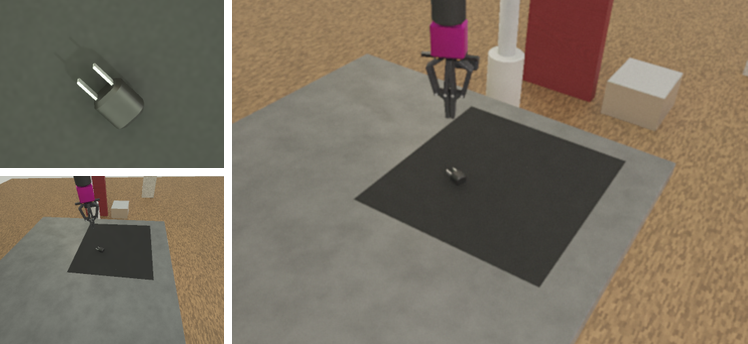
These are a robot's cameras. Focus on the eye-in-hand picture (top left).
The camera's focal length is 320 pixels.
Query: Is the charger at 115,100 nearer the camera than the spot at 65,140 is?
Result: yes
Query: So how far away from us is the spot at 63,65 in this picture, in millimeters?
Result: 189 millimeters
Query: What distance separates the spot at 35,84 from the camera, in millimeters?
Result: 193 millimeters
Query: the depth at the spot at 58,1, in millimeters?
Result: 176 millimeters
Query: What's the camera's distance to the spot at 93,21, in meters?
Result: 0.181 meters
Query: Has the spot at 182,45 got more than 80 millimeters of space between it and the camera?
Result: yes
